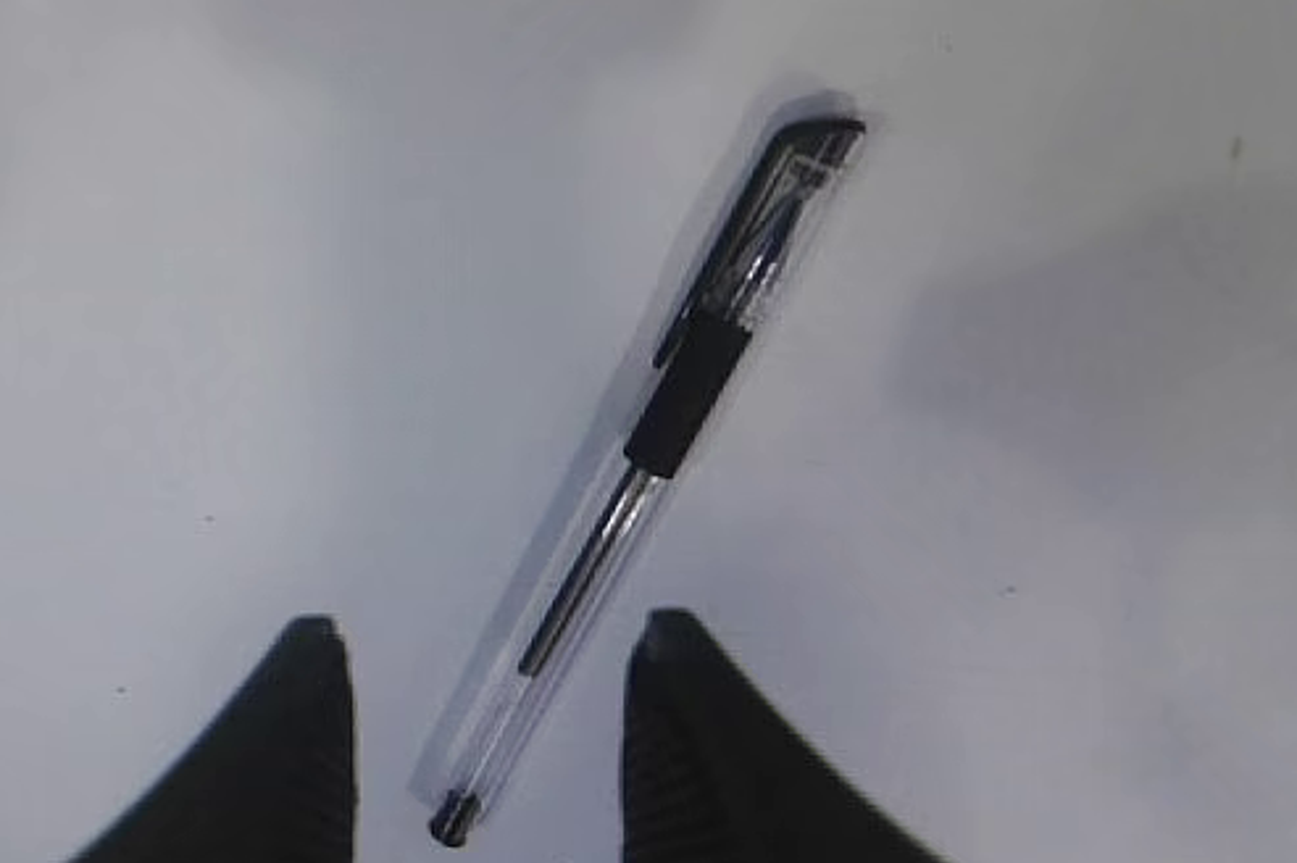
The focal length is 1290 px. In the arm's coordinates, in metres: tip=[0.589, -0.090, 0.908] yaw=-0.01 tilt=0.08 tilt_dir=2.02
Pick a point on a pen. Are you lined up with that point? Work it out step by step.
Pen: pixel (727, 301)
Where the gripper would land: (492, 302)
Offset right in the picture ≈ 0.040 m
Offset up in the picture ≈ 0.002 m
Picture right, in the arm's axes = (cos(yaw), sin(yaw)) = (cos(-0.01), sin(-0.01)) = (1.000, -0.010)
Picture up, in the arm's axes = (-sin(yaw), cos(yaw)) = (0.010, 1.000)
Move = offset right × picture right + offset up × picture up = 0.040 × (1.000, -0.010) + 0.002 × (0.010, 1.000) = (0.040, 0.002) m
Target = tip + move = (0.589, -0.090) + (0.040, 0.002) = (0.629, -0.088) m
Distance to move = √(0.040² + 0.002²) = 0.040 m
Lined up (within 0.02 m)? 0.040 ≥ 0.02, so no
